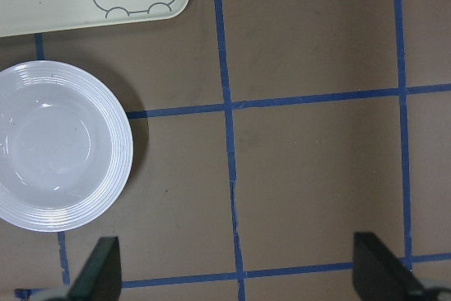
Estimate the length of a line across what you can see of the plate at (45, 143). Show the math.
Actual size ≈ 22.4 cm
Edges: (46, 61), (46, 231)
Apparent size = 231 - 61 = 170 px
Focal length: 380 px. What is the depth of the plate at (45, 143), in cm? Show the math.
Distance = focal length * actual size / apparent size = 380 * 22.4 / 170 = 50.1 cm
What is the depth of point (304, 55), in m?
0.514
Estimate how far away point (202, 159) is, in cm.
52.5
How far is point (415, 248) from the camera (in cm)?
53.9
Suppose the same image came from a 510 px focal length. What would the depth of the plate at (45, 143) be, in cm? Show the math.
Distance = focal length * actual size / apparent size = 510 * 22.4 / 170 = 67.2 cm
